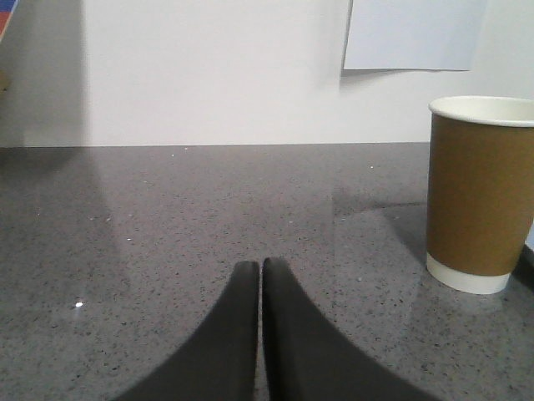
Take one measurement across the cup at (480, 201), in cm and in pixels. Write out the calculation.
Real size ~ 14.5 cm
Endpoints: (479, 293), (482, 96)
Apparent size = sqrt((482 - 479)**2 + (293 - 96)**2) = 197 px
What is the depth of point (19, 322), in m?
0.258
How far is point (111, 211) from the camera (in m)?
0.408
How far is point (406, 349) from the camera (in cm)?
24.2
